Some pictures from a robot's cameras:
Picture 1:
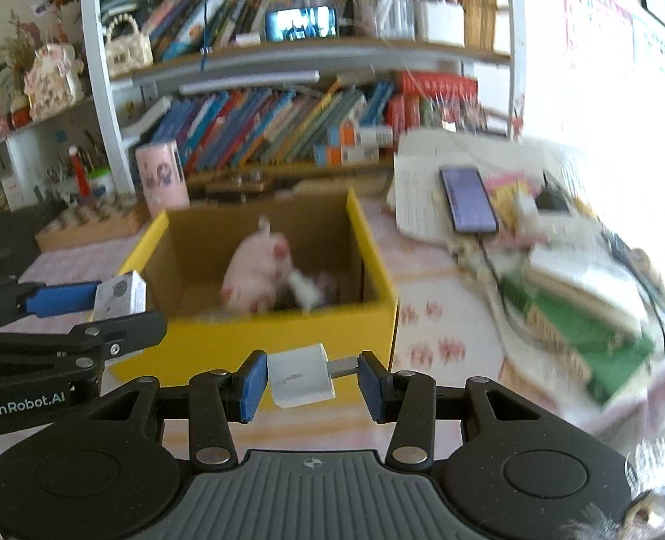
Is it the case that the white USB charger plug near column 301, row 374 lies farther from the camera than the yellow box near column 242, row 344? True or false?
false
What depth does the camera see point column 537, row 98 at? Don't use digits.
ninety-one centimetres
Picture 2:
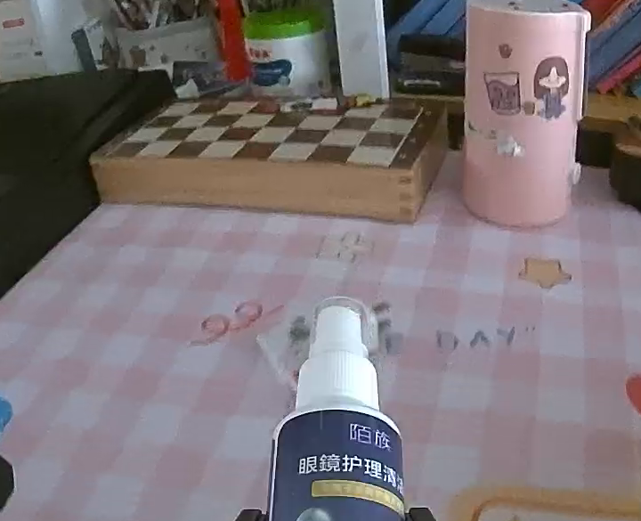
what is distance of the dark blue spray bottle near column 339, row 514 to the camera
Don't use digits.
twelve centimetres
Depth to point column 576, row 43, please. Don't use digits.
forty-one centimetres
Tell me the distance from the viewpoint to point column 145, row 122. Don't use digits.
sixty-two centimetres
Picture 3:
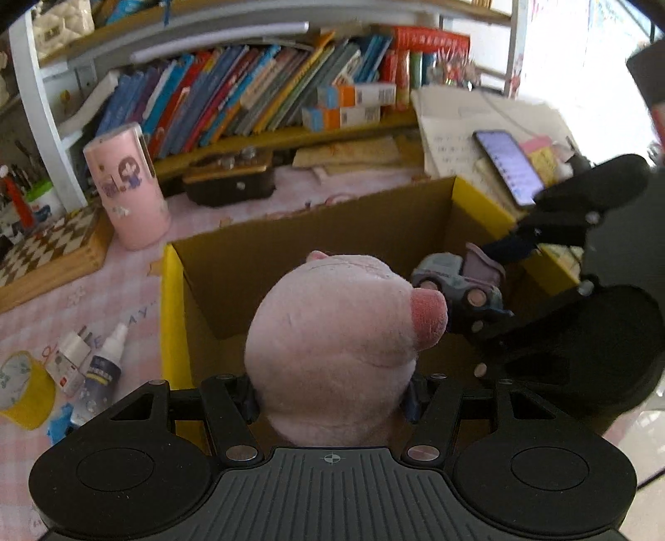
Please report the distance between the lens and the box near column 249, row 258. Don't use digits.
twenty-two centimetres
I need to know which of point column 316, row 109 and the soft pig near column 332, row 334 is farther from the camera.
point column 316, row 109
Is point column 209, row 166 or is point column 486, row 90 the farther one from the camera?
point column 486, row 90
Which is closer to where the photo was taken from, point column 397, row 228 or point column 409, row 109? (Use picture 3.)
point column 397, row 228
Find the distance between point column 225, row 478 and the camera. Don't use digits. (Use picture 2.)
thirty-two centimetres
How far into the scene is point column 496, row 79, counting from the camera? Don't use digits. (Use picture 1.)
seventy-nine centimetres
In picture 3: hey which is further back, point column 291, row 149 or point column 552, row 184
point column 291, row 149
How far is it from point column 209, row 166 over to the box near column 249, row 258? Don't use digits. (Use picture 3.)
twenty-seven centimetres
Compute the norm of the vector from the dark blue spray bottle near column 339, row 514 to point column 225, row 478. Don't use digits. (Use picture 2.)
twenty-one centimetres
